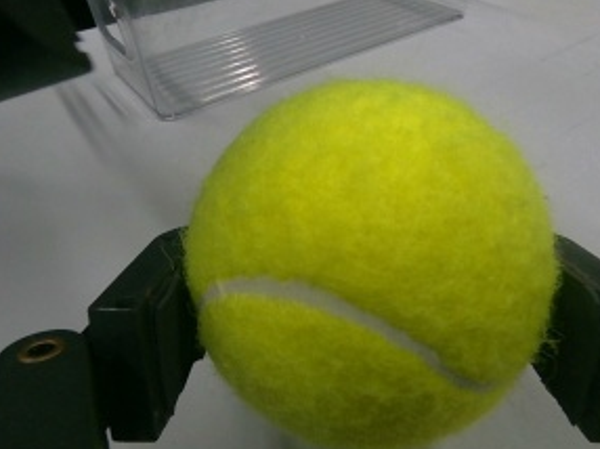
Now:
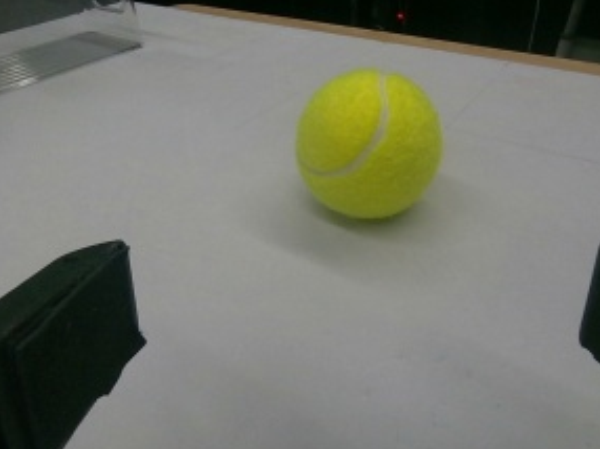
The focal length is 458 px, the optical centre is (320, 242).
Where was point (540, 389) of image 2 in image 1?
out of view
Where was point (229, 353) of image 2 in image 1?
out of view
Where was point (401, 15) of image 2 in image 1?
out of view
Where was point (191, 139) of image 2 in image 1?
out of view
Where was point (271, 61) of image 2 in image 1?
out of view
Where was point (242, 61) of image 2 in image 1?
out of view
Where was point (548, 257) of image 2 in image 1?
out of view
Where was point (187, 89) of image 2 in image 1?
[565, 97]
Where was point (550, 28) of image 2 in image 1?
out of view
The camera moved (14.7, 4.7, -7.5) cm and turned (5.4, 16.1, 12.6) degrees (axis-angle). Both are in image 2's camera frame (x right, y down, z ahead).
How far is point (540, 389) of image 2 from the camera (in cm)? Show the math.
Same point in image 1: out of view, so can't triangulate
Estimated depth ≈ 15.0 cm
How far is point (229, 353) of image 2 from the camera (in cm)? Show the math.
Same point in image 1: out of view, so can't triangulate
Estimated depth ≈ 16.4 cm
